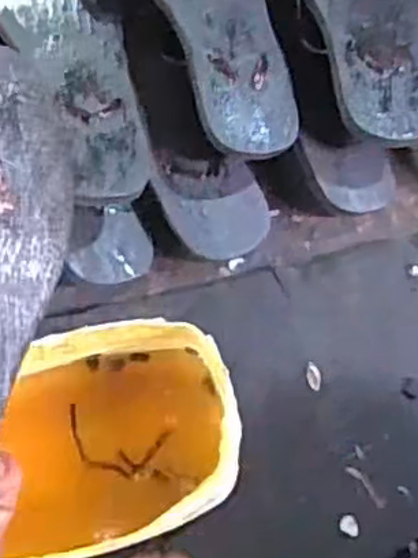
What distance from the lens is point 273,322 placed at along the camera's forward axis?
60.1 centimetres

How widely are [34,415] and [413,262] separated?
29.0 centimetres

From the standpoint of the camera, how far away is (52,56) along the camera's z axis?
59.2cm

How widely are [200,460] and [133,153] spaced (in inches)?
8.31

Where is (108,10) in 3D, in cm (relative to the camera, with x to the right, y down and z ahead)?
(-7.8, -20.9, 63.0)

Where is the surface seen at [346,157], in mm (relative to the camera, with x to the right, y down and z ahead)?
(103, -91, 615)

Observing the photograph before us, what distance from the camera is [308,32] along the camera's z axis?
63.1cm

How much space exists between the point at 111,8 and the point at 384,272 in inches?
11.49

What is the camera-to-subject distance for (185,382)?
0.554m

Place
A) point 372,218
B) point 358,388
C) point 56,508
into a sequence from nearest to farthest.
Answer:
point 56,508 → point 358,388 → point 372,218

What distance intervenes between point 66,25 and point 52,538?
362 millimetres

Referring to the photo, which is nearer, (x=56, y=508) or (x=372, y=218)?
(x=56, y=508)

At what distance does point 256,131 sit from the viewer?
1.912ft

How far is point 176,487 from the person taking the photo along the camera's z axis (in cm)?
52.9

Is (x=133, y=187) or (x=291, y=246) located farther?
(x=291, y=246)

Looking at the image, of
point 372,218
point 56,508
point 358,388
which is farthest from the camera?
point 372,218

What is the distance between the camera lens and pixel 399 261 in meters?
0.613

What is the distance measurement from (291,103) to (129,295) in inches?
7.28

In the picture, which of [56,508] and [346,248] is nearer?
[56,508]

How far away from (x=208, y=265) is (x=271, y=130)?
0.112m

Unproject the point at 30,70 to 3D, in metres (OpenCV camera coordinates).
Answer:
(-0.126, -0.148, 0.577)

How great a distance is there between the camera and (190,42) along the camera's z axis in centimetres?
58.8

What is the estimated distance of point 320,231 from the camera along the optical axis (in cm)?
63.5
